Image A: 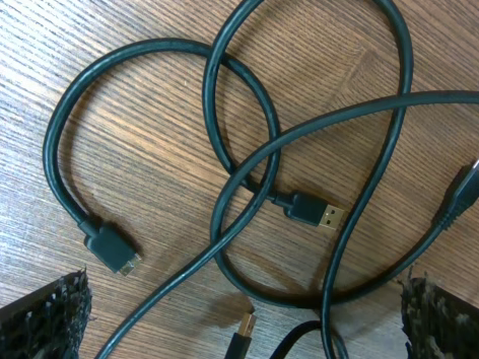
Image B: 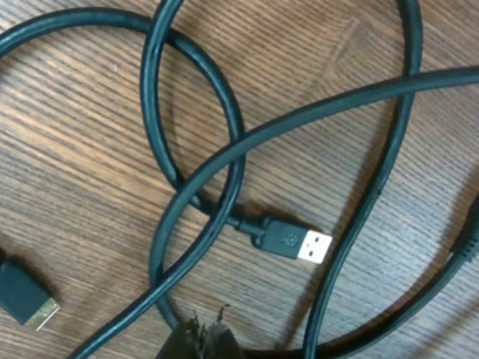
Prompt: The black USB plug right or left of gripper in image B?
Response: left

